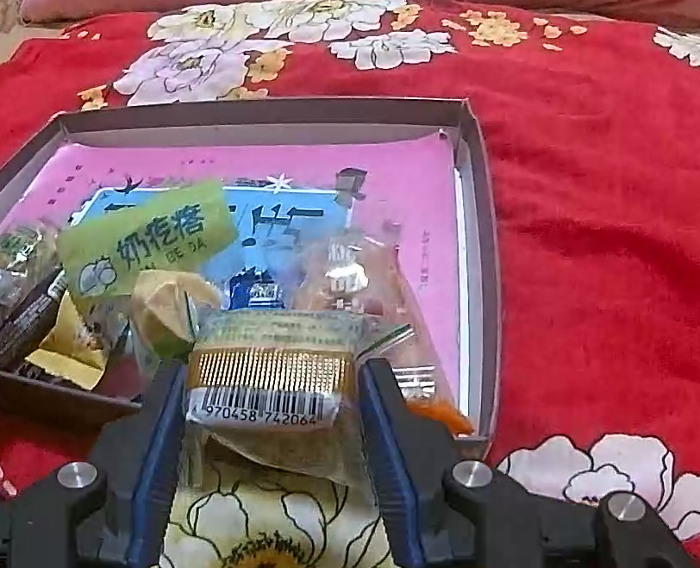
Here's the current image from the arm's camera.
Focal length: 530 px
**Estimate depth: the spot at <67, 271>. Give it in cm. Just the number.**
19.7

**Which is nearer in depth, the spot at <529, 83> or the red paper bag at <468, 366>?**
no red paper bag visible

